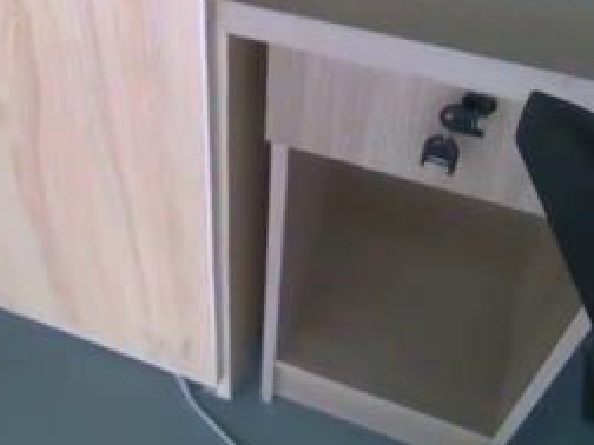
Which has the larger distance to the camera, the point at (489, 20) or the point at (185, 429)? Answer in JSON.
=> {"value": "point at (185, 429)"}
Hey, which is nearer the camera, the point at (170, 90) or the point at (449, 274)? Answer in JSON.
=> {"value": "point at (170, 90)"}
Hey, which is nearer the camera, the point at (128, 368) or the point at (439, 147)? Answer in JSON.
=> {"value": "point at (439, 147)"}
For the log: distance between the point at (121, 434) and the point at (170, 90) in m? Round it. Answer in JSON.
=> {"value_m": 0.58}
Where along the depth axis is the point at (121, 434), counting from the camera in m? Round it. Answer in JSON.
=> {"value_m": 1.00}
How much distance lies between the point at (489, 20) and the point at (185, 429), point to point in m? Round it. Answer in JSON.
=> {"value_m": 0.70}
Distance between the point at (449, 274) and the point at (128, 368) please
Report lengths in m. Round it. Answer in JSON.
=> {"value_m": 0.44}
